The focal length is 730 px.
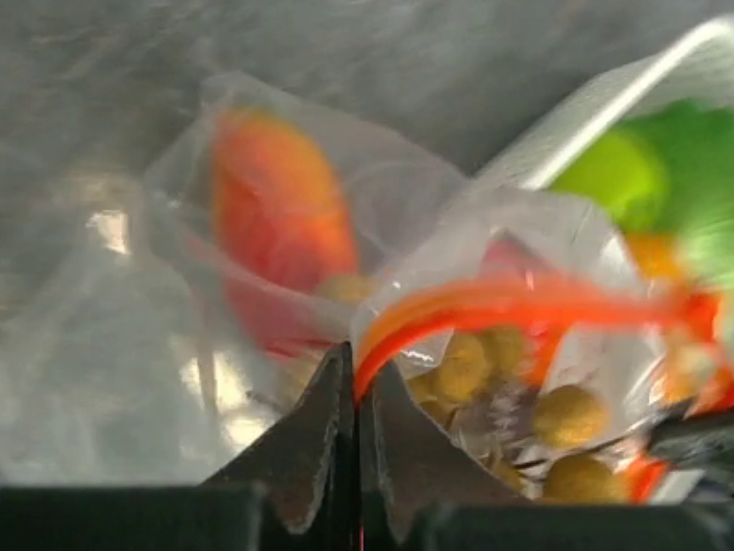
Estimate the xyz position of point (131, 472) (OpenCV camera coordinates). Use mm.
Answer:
(-111, 93, 339)

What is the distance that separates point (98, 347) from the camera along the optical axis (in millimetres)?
323

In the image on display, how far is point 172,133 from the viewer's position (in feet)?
1.083

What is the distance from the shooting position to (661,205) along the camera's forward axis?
16.99 inches

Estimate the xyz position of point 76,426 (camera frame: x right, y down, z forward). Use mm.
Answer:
(-130, 67, 321)

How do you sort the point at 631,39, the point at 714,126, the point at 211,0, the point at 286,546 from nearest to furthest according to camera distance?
1. the point at 286,546
2. the point at 211,0
3. the point at 714,126
4. the point at 631,39

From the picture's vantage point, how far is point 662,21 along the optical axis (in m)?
0.527

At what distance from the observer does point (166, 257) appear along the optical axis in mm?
335

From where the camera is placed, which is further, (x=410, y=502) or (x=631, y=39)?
(x=631, y=39)

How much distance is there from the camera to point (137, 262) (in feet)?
1.077

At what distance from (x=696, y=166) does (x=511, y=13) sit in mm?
148

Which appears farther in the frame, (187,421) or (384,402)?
(187,421)

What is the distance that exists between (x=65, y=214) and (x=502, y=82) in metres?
0.268

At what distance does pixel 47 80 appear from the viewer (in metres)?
0.296

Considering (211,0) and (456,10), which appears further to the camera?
(456,10)

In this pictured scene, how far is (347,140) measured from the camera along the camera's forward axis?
0.380m

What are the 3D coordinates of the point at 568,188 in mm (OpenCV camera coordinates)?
(113, -49, 404)

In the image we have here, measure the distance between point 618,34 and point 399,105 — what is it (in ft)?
0.658

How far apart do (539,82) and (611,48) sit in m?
0.077

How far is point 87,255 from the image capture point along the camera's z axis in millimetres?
315

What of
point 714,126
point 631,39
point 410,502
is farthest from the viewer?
point 631,39

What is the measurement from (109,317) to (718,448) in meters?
0.249

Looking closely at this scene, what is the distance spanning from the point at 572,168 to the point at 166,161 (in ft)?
0.721
